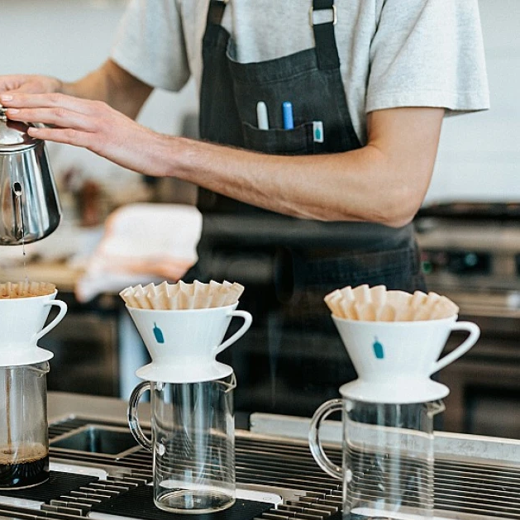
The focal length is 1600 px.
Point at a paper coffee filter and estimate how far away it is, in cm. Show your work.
Position in the image: (388, 304)
Opposite edges: (324, 301), (456, 307)
Size in the image = sqrt((456 - 324)^2 + (307 - 301)^2) = 132 px
True size: about 12.3 cm
Distance = focal length * true size / size in the image = 1600 * 12.3 / 132 = 149.1 cm
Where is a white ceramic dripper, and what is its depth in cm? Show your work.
Position in the image: (400, 358)
Opposite edges: (354, 364), (474, 343)
Size in the image = sqrt((474 - 354)^2 + (364 - 343)^2) = 122 px
True size: about 11.2 cm
Distance = focal length * true size / size in the image = 1600 * 11.2 / 122 = 146.9 cm
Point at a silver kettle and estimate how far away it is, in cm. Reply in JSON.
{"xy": [9, 184], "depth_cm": 192.2}
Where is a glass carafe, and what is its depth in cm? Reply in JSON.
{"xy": [383, 469], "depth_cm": 150.5}
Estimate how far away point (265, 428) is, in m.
1.947
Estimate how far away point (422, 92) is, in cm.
205.4
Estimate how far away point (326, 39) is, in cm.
225.4
